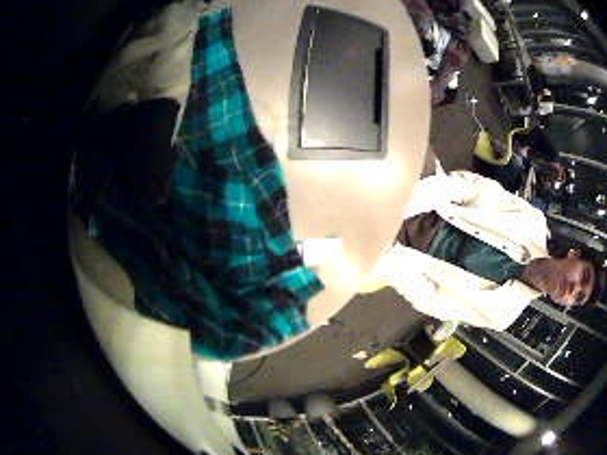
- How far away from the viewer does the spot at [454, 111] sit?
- ~829 mm.
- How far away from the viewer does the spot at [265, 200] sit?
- ~181 mm.
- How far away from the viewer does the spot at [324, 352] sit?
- ~1581 mm.
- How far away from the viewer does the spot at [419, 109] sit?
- ~174 mm.
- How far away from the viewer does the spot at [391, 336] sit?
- ~1799 mm.
